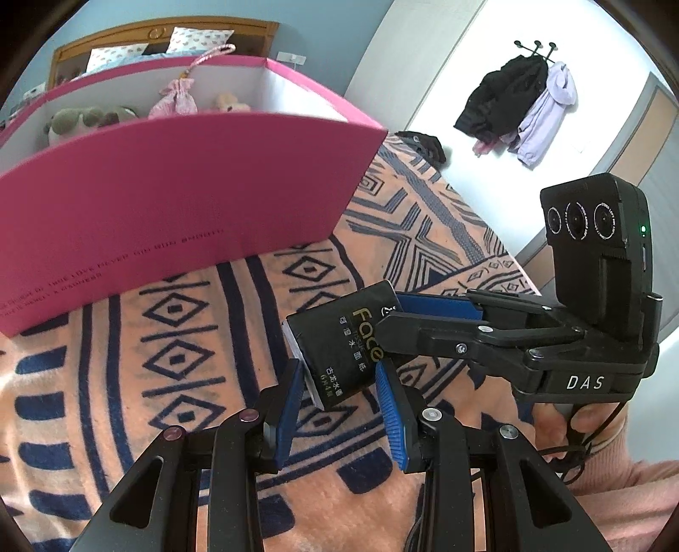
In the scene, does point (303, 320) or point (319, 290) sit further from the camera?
point (319, 290)

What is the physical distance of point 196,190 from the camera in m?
0.11

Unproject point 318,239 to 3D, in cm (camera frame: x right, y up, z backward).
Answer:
(-1.9, 5.0, -21.2)

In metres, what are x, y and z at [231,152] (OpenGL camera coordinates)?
(-0.051, 0.069, -0.101)

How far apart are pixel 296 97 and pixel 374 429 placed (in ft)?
0.94

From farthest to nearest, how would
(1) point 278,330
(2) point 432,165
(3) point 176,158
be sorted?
(2) point 432,165, (1) point 278,330, (3) point 176,158

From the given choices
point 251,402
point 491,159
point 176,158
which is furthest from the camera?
point 491,159

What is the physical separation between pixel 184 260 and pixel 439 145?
161.8 cm

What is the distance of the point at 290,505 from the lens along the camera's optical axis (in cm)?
10.3

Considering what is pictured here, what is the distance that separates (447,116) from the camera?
50.60 inches

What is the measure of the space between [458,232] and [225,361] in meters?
0.34

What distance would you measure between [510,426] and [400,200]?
307mm

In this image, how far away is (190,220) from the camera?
4.72 inches

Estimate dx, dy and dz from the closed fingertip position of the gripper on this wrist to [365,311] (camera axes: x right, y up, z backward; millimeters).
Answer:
(13, 29, -5)

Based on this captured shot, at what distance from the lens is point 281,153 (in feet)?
0.39

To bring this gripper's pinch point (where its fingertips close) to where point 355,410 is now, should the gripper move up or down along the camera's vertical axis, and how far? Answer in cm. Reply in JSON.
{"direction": "down", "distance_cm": 3.2}

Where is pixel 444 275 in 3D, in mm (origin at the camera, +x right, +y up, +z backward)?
(110, 26, -264)

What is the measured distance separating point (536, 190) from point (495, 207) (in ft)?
0.93

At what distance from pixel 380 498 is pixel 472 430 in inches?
3.49

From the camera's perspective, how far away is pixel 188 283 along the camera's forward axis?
149 millimetres

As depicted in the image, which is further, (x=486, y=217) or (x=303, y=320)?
(x=486, y=217)

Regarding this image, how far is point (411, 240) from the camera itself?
0.28 m

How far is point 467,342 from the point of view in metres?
0.10

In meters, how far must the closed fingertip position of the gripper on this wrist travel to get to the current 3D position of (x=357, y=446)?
0.05

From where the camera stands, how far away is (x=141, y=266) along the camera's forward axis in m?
0.12

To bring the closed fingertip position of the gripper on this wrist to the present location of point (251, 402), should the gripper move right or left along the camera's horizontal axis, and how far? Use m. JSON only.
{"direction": "left", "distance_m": 0.049}

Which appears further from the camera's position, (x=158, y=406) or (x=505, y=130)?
(x=505, y=130)
